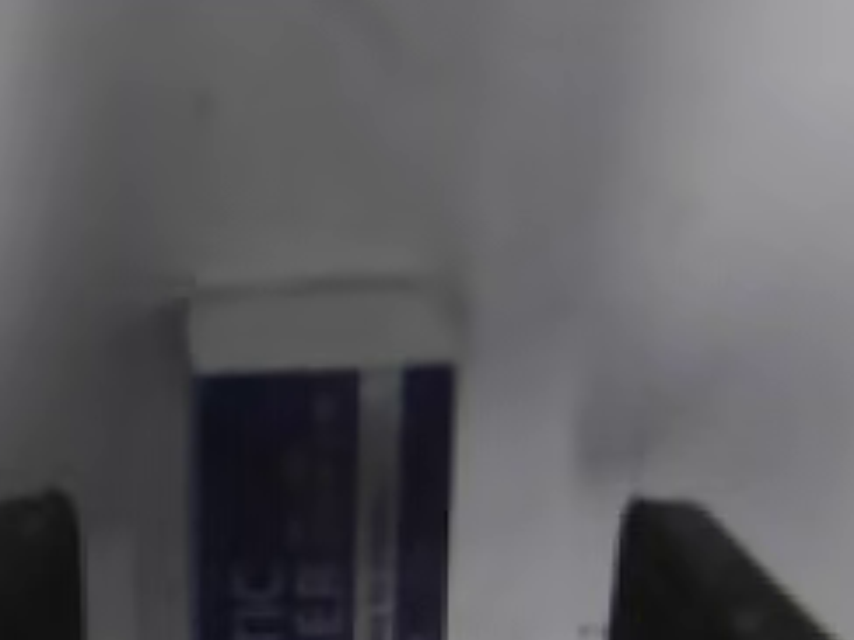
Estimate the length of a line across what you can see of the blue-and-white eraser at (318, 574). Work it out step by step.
Real size ≈ 1.9 cm
Opposite edges: (193, 577), (445, 571)
Apparent size = √((445 − 193)² + (577 − 571)²) = 252 px
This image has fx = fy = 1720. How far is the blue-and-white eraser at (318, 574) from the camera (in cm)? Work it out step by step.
Depth = focal length × real size / apparent size = 1720 × 1.9 / 252 = 13.0 cm
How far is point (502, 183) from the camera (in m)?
0.13
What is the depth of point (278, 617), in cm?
13.1
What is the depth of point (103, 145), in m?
0.12
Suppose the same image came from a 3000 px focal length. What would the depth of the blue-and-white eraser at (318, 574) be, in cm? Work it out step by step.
Depth = focal length × real size / apparent size = 3000 × 1.9 / 252 = 22.6 cm
